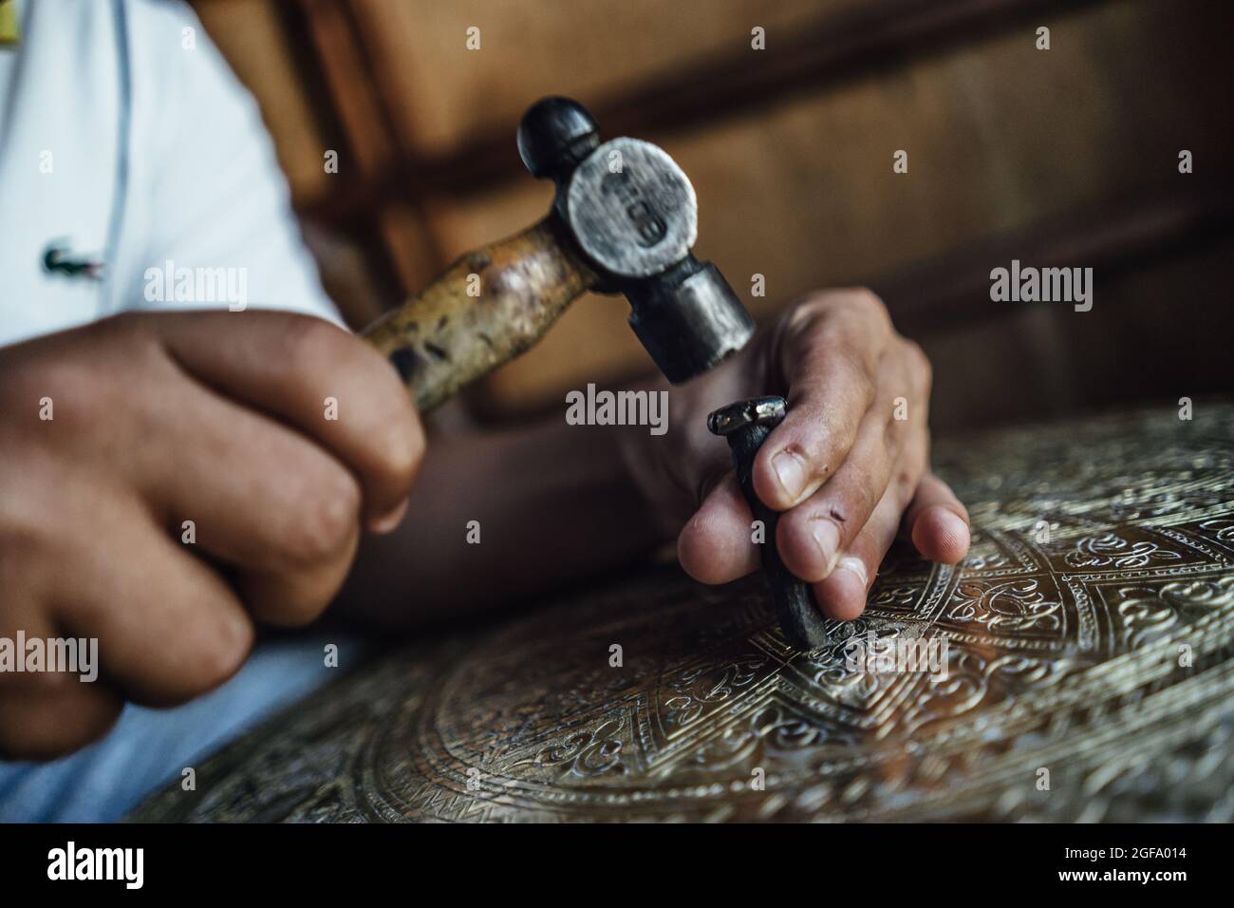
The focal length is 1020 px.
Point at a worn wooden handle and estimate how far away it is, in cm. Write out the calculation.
Position in the image: (480, 312)
Opposite edges: (396, 367), (571, 254)
Span in pixels = sqrt((571 - 396)**2 + (367 - 254)**2) = 208 px
Real span ~ 5.4 cm
Depth = focal length * real span / span in pixels = 1020 * 5.4 / 208 = 26.5 cm
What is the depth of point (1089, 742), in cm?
18.6
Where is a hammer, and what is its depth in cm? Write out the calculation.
Position in the image: (567, 261)
Opposite edges: (374, 346), (696, 217)
Span in pixels = sqrt((696 - 374)**2 + (346 - 217)**2) = 347 px
Real span ~ 9.0 cm
Depth = focal length * real span / span in pixels = 1020 * 9.0 / 347 = 26.5 cm
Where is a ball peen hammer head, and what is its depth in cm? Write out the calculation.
Position in the image: (637, 236)
Opposite edges: (543, 98), (720, 360)
Span in pixels = sqrt((720 - 543)**2 + (360 - 98)**2) = 316 px
Real span ~ 8.0 cm
Depth = focal length * real span / span in pixels = 1020 * 8.0 / 316 = 25.8 cm
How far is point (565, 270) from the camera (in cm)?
26.7
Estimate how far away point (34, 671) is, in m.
0.23
